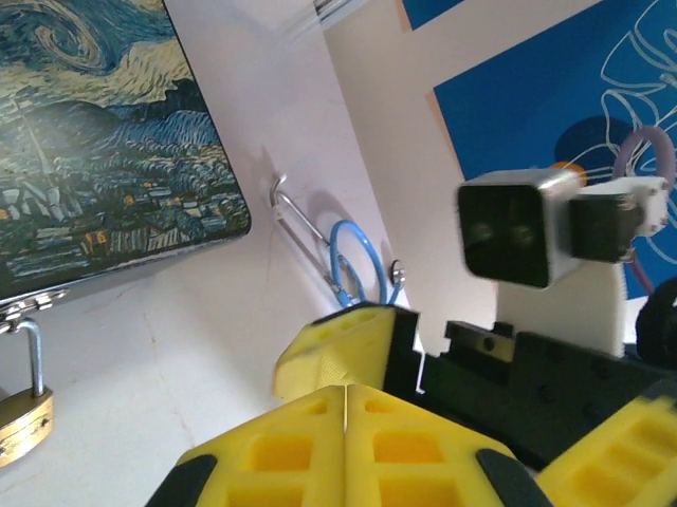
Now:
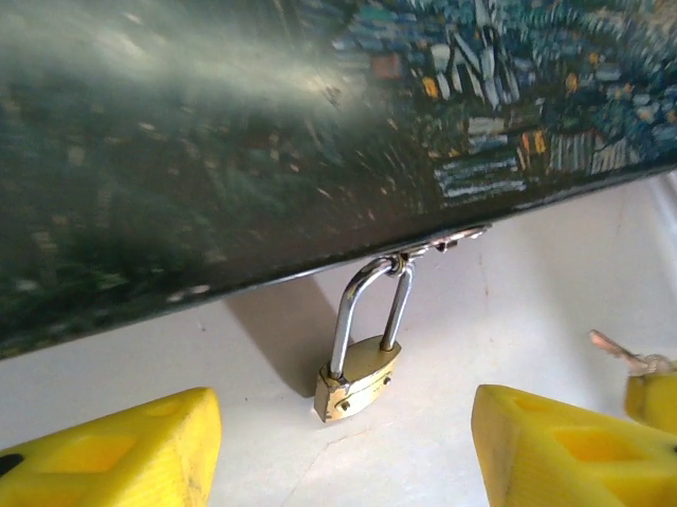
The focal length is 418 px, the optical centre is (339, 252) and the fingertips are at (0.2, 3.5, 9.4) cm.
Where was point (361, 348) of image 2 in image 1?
[14, 399]
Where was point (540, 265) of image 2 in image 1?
[198, 313]
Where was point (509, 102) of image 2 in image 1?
[73, 217]
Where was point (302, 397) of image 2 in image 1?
out of view
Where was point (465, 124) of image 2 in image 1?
[34, 232]
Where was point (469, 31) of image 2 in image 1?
[36, 178]
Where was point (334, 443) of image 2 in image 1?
[3, 492]
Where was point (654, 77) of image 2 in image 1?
[201, 190]
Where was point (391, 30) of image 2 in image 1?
out of view
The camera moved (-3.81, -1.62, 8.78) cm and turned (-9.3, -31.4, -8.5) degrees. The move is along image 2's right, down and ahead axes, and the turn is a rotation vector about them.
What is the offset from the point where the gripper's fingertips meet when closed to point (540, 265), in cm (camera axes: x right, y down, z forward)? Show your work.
In image 1: (198, 313)
Lens distortion: small
With the camera's turn undone = (198, 313) rotated by (9.3, 31.4, 8.5) degrees = (431, 239)
Shift in x = 431 − 540 = -109 px
Pixels from centre = 431 − 339 = 92 px
Depth = (focal length × move right − pixels from centre × move ahead) ÷ shift = (418 × (-3.81) − 92 × 8.78) ÷ (-109) = (-1592.58 − 807.76) ÷ (-109) = -2400.34 ÷ (-109) = 22.0 cm
Right of the camera = (x − centre x) × depth ÷ focal length = (540 − 339) × 22.0 ÷ 418 = 10.6 cm
Down from the camera = (y − centre y) × depth ÷ focal length = (265 − 252) × 22.0 ÷ 418 = 0.7 cm
Offset = (right, down, depth) − fingertips = (10.6, 0.7, 22.0) − (0.2, 3.5, 9.4) = (10.4, -2.8, 12.6) cm
Would the fingertips close on that exact spot? no
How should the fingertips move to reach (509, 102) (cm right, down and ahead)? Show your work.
In image 1: (73, 217)
Lens distortion: small
With the camera's turn undone = (73, 217) rotated by (9.3, 31.4, 8.5) degrees = (339, 138)
Shift in x = 339 − 509 = -170 px
Pixels from centre = 339 − 339 = 0 px
Depth = (focal length × move right − pixels from centre × move ahead) ÷ shift = (418 × (-3.81) − 0 × 8.78) ÷ (-170) = (-1592.58 − 0) ÷ (-170) = -1592.58 ÷ (-170) = 9.4 cm
Right of the camera = (x − centre x) × depth ÷ focal length = (509 − 339) × 9.4 ÷ 418 = 3.8 cm
Down from the camera = (y − centre y) × depth ÷ focal length = (102 − 252) × 9.4 ÷ 418 = -3.4 cm
Offset = (right, down, depth) − fingertips = (3.8, -3.4, 9.4) − (0.2, 3.5, 9.4) = (3.6, -6.9, 0.0) cm
Would the fingertips close on that exact spot? no
